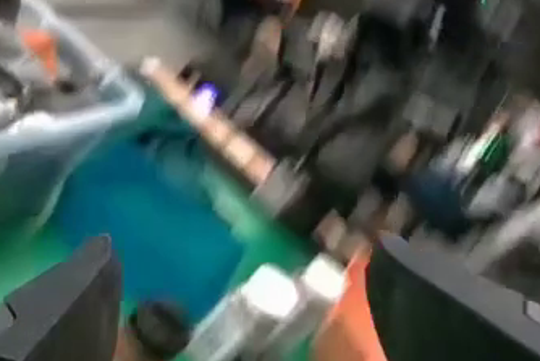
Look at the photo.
Determine the physical width of the dark lid at pixel (x=159, y=326).
(A) 4 cm
(B) 5 cm
A
